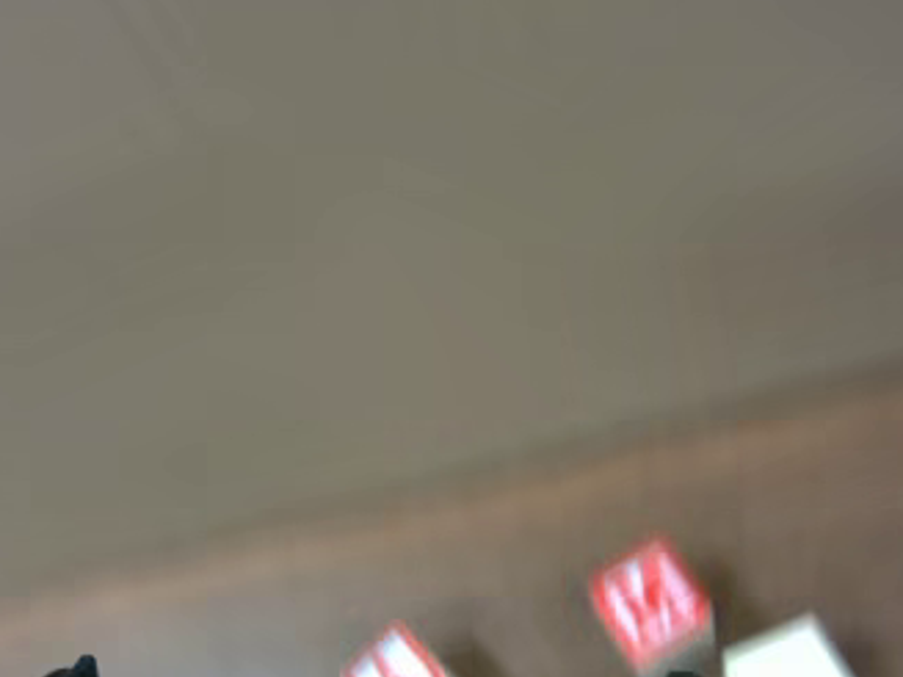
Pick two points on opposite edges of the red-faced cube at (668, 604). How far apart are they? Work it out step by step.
True size ≈ 3.3 cm
Endpoints: (614, 640), (699, 585)
Size in pixels = √((699 - 614)² + (640 - 585)²) = 101 px
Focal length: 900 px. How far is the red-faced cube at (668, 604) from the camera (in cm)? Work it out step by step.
Distance from the camera = focal length × true size / size in pixels = 900 × 3.3 / 101 = 29.4 cm
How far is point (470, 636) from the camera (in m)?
0.343
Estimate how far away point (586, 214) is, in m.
0.258
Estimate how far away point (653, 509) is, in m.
0.342
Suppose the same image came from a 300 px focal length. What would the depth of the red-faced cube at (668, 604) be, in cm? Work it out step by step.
Distance from the camera = focal length × true size / size in pixels = 300 × 3.3 / 101 = 9.8 cm
